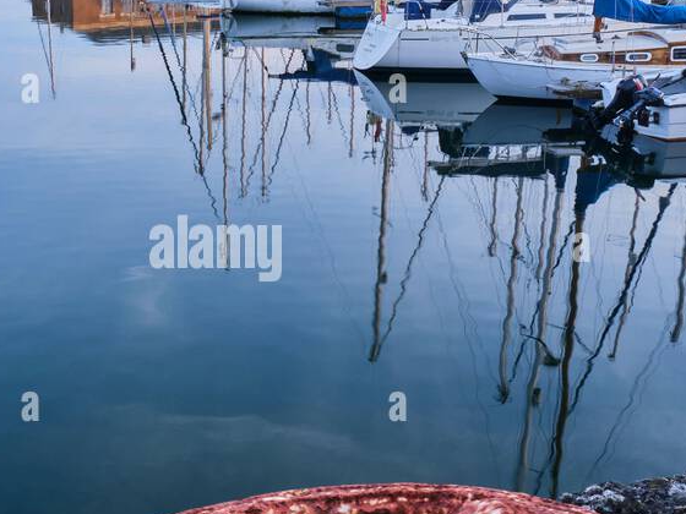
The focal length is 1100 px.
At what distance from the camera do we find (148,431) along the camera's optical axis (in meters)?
9.39

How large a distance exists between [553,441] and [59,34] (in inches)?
1094

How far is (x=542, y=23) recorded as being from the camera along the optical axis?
81.1 ft

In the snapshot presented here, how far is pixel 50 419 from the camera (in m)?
9.57

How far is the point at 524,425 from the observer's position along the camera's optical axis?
1007 cm

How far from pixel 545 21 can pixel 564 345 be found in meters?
14.5

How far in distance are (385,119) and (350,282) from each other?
405 inches

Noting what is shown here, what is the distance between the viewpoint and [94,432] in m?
9.31

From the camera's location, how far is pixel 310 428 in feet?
31.5

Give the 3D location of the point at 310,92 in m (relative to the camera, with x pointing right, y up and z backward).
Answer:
(-0.79, 3.83, -26.00)

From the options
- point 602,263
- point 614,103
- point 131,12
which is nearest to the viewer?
point 602,263

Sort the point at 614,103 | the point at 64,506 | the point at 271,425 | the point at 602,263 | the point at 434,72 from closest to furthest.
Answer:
1. the point at 64,506
2. the point at 271,425
3. the point at 602,263
4. the point at 614,103
5. the point at 434,72

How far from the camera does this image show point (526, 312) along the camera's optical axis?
1306 centimetres

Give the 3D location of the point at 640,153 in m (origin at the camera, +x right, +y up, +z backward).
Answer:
(5.38, 1.87, -21.07)

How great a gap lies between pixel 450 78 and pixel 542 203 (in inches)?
399

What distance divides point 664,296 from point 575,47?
1071 centimetres

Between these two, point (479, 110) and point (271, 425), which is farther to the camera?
point (479, 110)

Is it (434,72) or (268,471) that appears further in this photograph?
(434,72)

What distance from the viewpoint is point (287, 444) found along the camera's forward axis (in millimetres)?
9243

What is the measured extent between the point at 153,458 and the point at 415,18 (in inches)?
795

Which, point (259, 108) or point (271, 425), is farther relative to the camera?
point (259, 108)

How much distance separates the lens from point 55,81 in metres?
26.9

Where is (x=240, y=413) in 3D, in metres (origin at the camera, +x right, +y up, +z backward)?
(-0.93, -1.41, -9.89)
